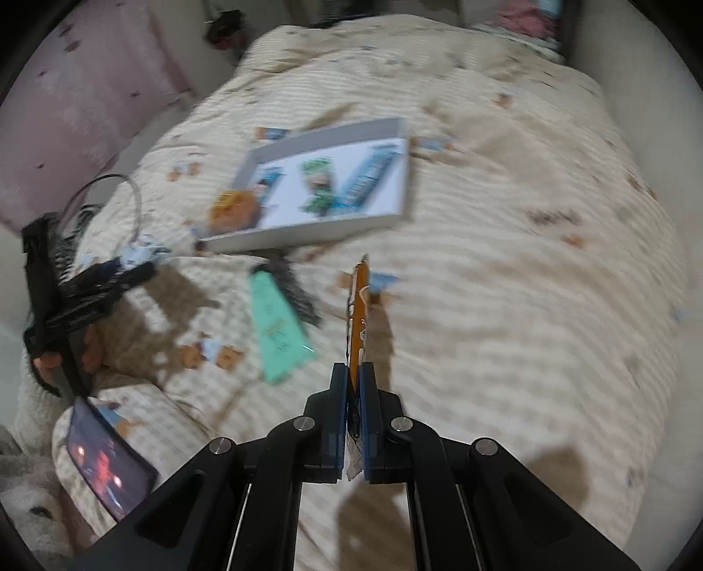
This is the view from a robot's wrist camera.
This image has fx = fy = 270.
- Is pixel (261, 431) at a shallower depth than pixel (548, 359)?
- No.
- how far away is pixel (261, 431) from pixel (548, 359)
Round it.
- That's roughly 8 in.
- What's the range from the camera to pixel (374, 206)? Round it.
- Its depth is about 11 in.
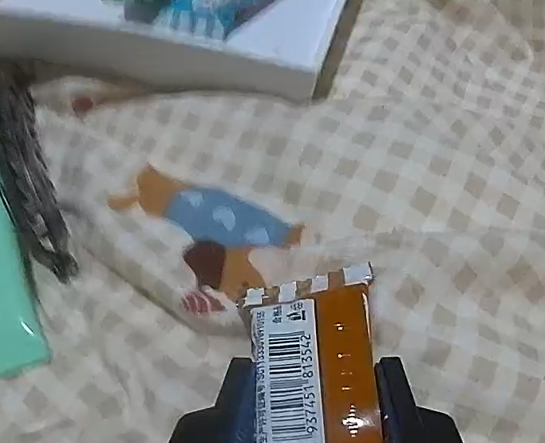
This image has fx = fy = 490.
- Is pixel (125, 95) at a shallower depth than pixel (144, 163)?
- No.
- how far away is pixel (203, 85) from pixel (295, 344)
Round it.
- That's roughly 5 in.
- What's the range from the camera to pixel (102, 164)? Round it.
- Its depth is about 7 in.
